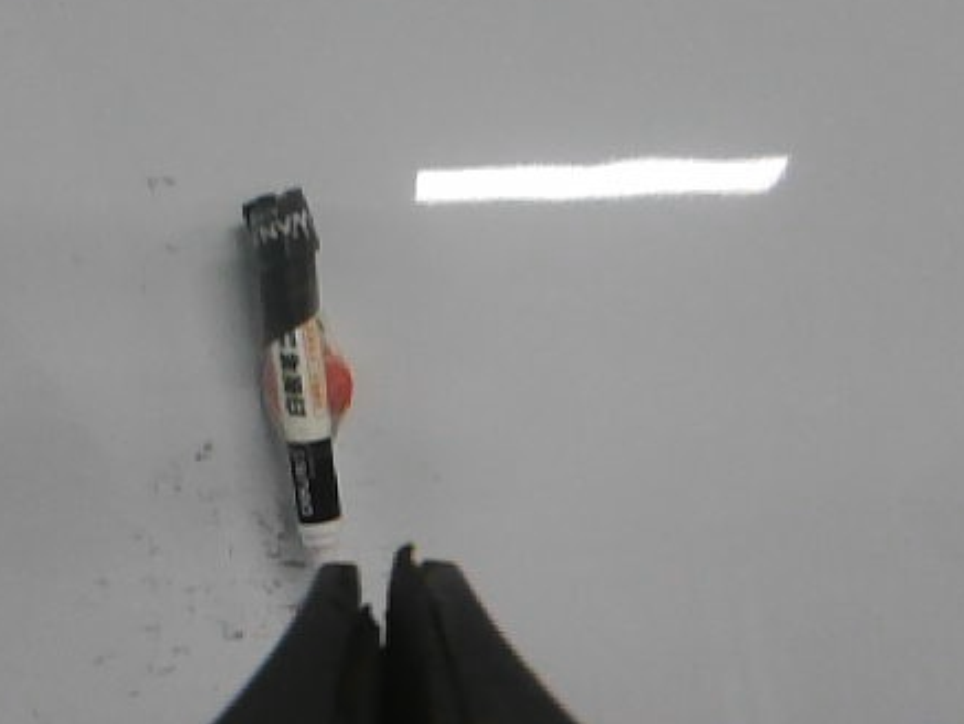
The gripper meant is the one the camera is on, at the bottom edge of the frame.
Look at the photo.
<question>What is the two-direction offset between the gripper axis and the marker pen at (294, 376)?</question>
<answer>left: 28 mm, then down: 40 mm</answer>
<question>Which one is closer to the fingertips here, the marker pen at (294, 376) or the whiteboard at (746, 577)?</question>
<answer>the marker pen</answer>
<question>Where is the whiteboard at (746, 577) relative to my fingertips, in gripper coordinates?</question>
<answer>right: 126 mm, then down: 118 mm, then forward: 234 mm</answer>
